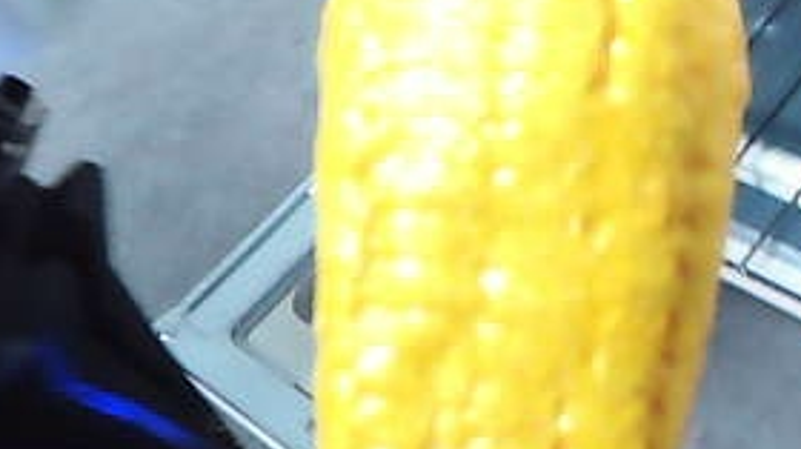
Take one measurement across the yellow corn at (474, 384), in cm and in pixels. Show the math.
Real size ≈ 3.4 cm
Edge pixels: (316, 381), (694, 389)
Size in pixels = sqrt((694 - 316)^2 + (389 - 381)^2) = 378 px
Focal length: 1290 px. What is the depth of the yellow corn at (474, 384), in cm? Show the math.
Distance from the camera = focal length * real size / size in pixels = 1290 * 3.4 / 378 = 11.6 cm
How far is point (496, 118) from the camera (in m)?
0.106
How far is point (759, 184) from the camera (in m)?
0.430
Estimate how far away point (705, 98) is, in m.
0.110
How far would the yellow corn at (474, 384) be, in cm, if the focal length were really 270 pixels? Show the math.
Distance from the camera = focal length * real size / size in pixels = 270 * 3.4 / 378 = 2.4 cm
